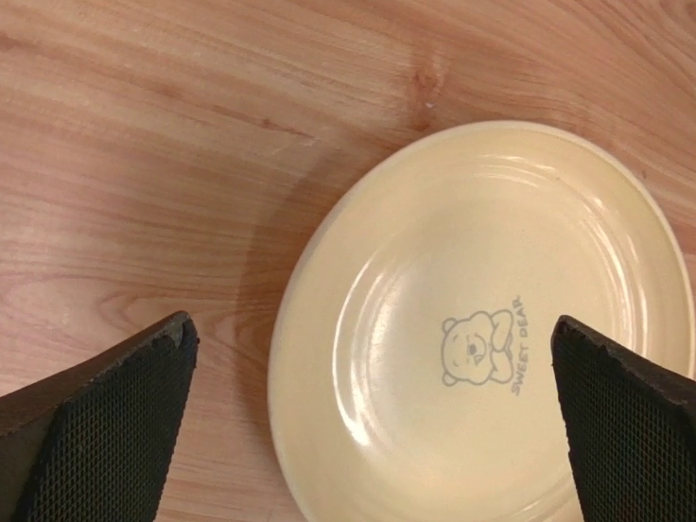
Is the tan-yellow plate at <499, 231> to the right of the gripper?
[A] No
[B] Yes
Answer:
B
Does a forward move of 200 mm take the gripper's fingertips past the tan-yellow plate at <499, 231>?
[A] Yes
[B] No
Answer:
A
